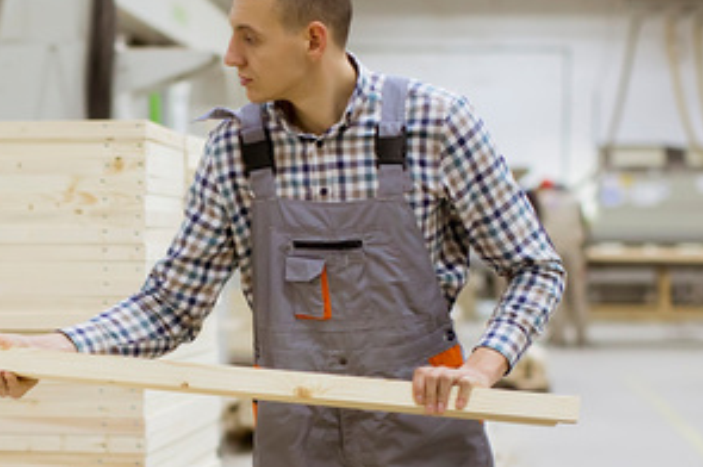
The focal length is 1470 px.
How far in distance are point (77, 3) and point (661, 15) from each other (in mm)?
17850

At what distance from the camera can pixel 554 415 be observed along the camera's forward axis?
2.83 meters

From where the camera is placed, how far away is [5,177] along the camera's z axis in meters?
4.60

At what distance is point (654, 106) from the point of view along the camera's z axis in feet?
77.3

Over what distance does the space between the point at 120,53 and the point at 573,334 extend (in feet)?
41.5

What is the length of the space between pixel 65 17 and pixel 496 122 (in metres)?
16.9

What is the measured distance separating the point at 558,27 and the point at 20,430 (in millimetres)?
19811

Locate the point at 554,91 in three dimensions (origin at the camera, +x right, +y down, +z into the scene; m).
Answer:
(3.09, -2.17, 23.51)

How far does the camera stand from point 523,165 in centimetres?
2283

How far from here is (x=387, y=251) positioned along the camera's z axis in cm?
302

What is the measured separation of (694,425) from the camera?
451 inches

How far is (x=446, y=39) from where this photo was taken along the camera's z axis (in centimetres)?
2349

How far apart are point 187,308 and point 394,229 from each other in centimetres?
53

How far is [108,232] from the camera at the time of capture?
4589 mm

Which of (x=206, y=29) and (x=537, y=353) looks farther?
(x=537, y=353)

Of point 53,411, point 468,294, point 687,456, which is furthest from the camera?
point 468,294

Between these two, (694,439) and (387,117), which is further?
(694,439)

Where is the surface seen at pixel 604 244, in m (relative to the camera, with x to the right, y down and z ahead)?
(3.31, 0.16, 20.08)

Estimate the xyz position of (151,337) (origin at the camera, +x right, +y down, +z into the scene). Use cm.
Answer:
(-44, 23, 320)

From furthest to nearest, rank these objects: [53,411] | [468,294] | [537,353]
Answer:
[468,294], [537,353], [53,411]

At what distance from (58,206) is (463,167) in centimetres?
191

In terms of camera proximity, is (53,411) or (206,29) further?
(206,29)

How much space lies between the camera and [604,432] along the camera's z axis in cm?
1103
